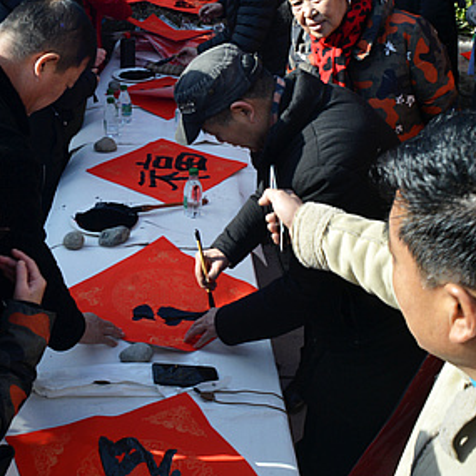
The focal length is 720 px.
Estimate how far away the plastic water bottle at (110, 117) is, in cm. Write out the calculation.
Endpoints: (111, 96), (111, 137)
Actual size ≈ 21.7 cm
Apparent size = 137 − 96 = 41 px
Distance = focal length × actual size ÷ apparent size = 720 × 21.7 ÷ 41 = 381.1 cm
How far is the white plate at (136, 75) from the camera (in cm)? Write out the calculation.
Endpoints: (113, 78), (154, 73)
Actual size ≈ 24.6 cm
Apparent size = √((154 − 113)² + (78 − 73)²) = 41 px
Distance = focal length × actual size ÷ apparent size = 720 × 24.6 ÷ 41 = 432.0 cm
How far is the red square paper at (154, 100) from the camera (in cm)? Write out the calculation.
Endpoints: (127, 89), (174, 89)
Actual size ≈ 26.3 cm
Apparent size = 174 − 127 = 47 px
Distance = focal length × actual size ÷ apparent size = 720 × 26.3 ÷ 47 = 402.9 cm
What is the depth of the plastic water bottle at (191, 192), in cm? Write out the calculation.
Endpoints: (193, 167), (192, 218)
Actual size ≈ 20.4 cm
Apparent size = √((193 − 192)² + (218 − 167)²) = 51 px
Distance = focal length × actual size ÷ apparent size = 720 × 20.4 ÷ 51 = 288.0 cm
